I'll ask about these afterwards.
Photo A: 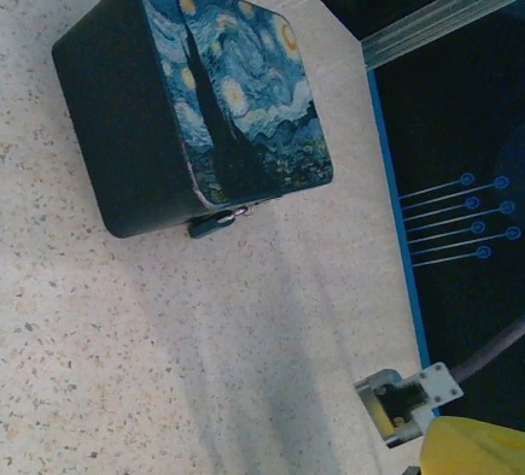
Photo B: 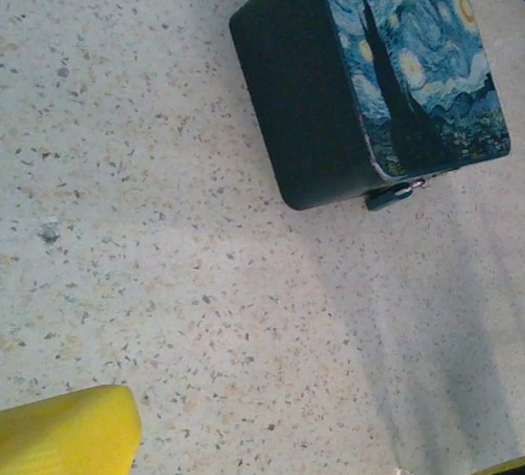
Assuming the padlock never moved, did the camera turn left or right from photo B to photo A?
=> right
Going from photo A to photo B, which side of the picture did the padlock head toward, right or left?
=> right
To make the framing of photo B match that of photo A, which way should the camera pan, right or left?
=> right
